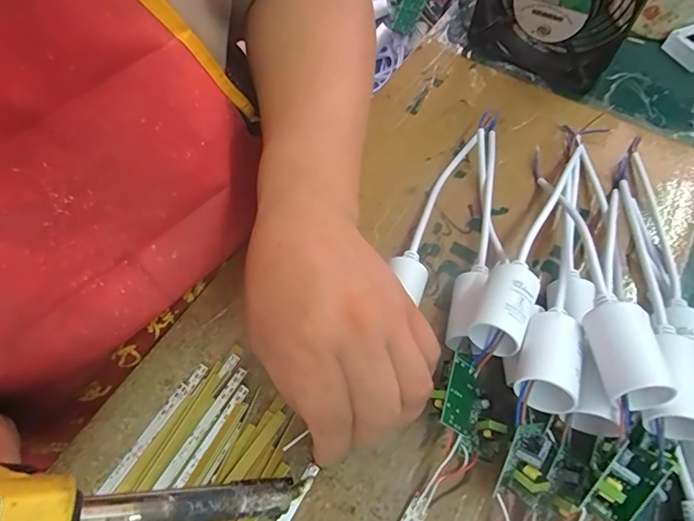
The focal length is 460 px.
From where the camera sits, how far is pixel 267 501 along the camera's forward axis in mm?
204

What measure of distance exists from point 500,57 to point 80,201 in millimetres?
371

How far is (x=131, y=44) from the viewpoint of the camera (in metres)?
0.205

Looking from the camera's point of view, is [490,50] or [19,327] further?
[490,50]

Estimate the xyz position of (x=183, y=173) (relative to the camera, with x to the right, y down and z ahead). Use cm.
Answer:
(-8.8, -4.7, 24.7)

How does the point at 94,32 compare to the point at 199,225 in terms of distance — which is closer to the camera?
the point at 94,32

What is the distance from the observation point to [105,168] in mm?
227

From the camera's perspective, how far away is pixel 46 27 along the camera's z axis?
0.181 metres

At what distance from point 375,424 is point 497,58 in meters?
0.358

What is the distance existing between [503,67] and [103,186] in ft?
1.164

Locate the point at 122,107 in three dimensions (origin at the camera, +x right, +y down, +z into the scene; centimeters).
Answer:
(-10.6, -7.2, 21.5)

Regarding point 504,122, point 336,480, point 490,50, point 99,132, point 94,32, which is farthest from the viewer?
point 490,50

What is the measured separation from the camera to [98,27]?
19.3cm

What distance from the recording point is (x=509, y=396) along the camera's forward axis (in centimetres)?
27.0

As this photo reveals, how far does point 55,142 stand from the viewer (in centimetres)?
21.0

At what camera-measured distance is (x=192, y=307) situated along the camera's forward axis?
29.6cm

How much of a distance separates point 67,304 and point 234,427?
0.356ft

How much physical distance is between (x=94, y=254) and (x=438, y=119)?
27.5 centimetres

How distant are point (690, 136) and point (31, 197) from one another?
0.462m

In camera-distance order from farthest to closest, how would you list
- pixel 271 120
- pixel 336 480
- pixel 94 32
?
1. pixel 271 120
2. pixel 336 480
3. pixel 94 32

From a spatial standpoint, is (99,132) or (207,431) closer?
(99,132)

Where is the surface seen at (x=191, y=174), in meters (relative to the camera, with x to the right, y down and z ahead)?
(-0.085, -0.047, 0.250)

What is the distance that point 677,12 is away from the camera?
409 millimetres
